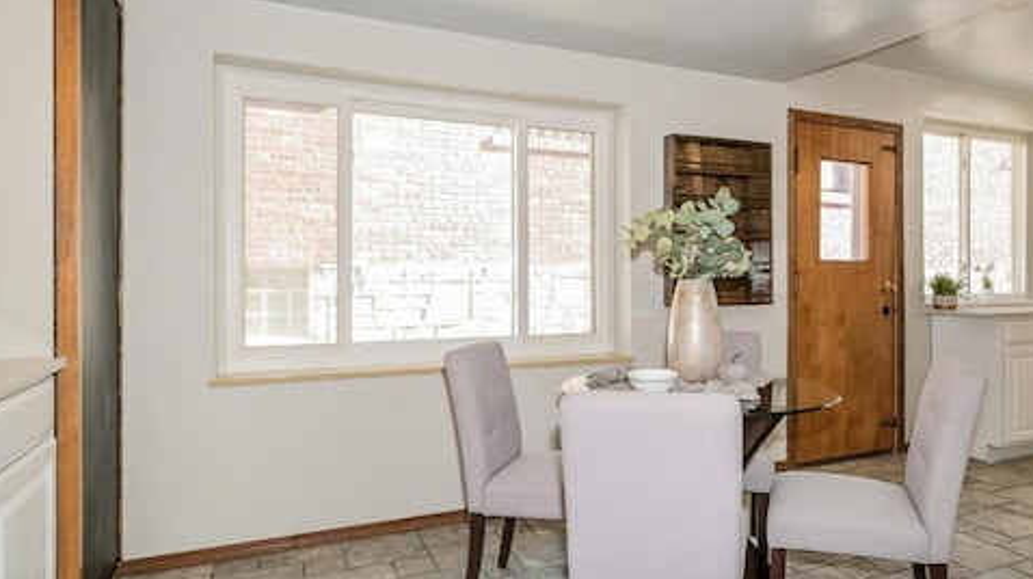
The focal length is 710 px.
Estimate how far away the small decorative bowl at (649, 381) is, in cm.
217.3
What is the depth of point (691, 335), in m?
2.359
